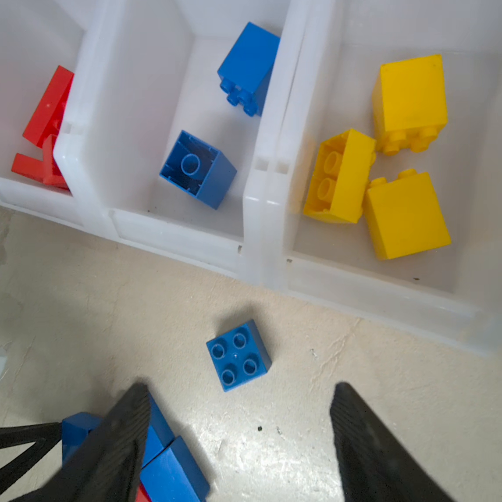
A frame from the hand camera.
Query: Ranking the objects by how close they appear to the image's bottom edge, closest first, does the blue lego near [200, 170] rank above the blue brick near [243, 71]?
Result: Yes.
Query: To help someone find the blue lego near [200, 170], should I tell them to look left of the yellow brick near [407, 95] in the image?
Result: Yes.
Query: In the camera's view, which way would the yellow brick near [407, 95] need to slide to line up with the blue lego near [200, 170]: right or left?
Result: Left.
